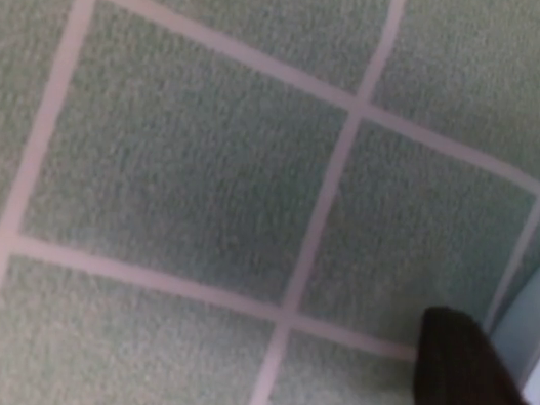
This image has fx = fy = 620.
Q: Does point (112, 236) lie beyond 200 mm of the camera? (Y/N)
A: N
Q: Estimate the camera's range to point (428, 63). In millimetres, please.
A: 104 mm
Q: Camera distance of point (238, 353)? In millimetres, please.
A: 99 mm
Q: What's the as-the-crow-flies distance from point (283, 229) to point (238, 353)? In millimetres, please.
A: 21 mm
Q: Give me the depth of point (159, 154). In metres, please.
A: 0.092 m
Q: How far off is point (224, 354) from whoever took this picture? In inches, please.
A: 3.9 in
